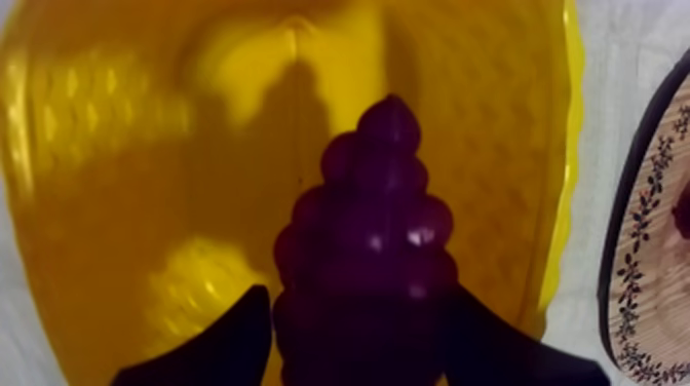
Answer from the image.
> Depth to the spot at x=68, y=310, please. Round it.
0.13 m.
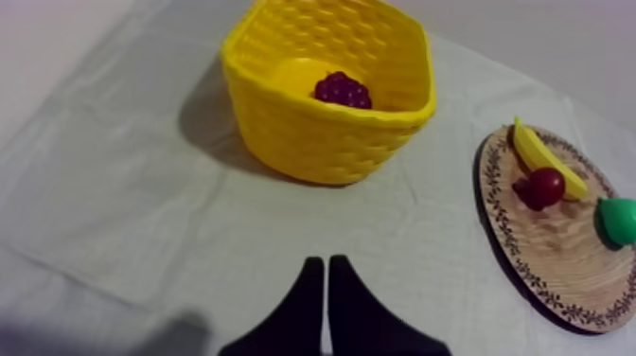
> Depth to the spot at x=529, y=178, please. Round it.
0.40 m.
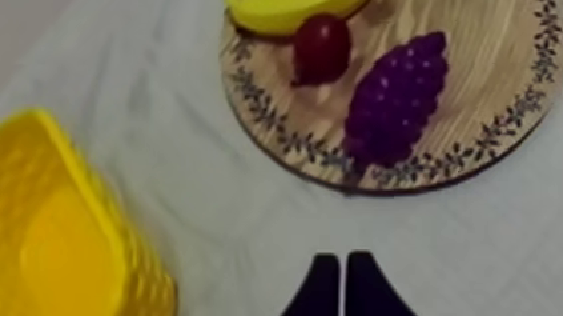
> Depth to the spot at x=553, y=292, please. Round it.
0.33 m.
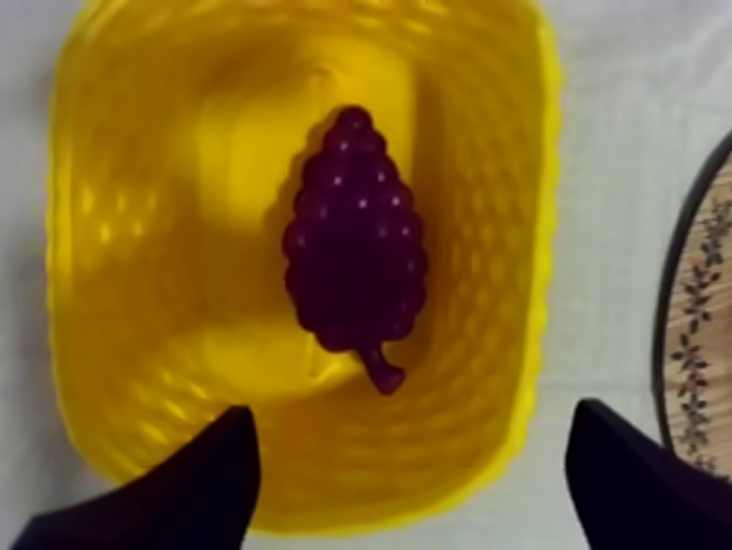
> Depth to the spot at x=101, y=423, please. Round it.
0.21 m.
